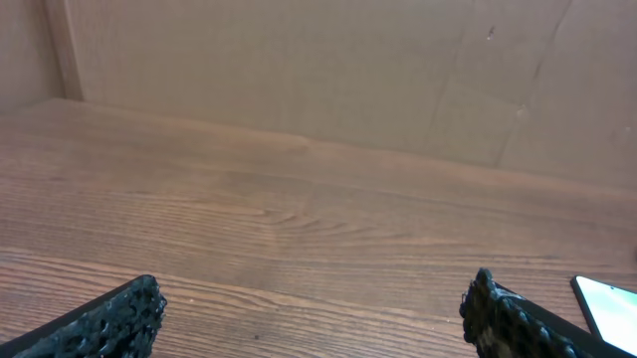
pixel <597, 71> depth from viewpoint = 53.6 cm
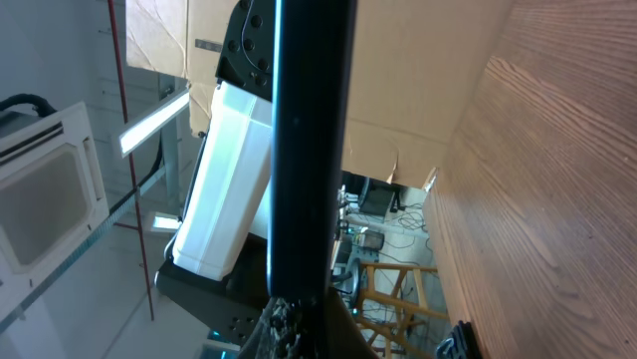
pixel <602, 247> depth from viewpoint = 32.9 cm
